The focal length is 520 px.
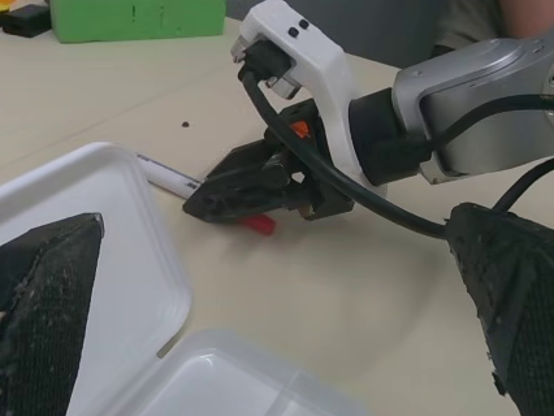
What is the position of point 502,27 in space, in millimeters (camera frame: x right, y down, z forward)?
(360, -289, 838)

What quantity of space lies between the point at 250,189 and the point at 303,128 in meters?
0.045

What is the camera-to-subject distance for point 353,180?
0.756 feet

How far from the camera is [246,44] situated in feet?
0.770

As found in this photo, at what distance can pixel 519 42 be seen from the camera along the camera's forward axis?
0.224 meters

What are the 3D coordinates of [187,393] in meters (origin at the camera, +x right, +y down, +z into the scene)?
(-0.036, 0.075, 0.210)

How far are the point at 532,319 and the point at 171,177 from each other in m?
0.270

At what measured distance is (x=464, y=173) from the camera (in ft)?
0.802

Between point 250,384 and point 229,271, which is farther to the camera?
point 229,271

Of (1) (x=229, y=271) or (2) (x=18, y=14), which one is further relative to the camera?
(2) (x=18, y=14)

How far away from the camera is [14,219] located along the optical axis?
16.5cm

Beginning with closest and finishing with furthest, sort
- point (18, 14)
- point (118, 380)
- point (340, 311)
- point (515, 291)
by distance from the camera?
1. point (515, 291)
2. point (118, 380)
3. point (340, 311)
4. point (18, 14)

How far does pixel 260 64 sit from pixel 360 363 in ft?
0.465

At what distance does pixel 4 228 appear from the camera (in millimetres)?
161

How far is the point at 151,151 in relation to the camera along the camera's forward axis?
368 millimetres

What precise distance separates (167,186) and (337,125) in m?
0.132

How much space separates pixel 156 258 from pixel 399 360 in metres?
0.120

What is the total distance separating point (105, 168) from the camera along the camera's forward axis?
19.4 centimetres

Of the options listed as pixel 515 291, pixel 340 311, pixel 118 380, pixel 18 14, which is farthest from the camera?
pixel 18 14

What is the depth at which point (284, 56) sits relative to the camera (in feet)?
0.754

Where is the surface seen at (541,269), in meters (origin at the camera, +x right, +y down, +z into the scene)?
(0.037, 0.009, 0.076)

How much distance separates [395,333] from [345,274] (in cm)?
4.3

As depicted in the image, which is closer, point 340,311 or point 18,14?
point 340,311
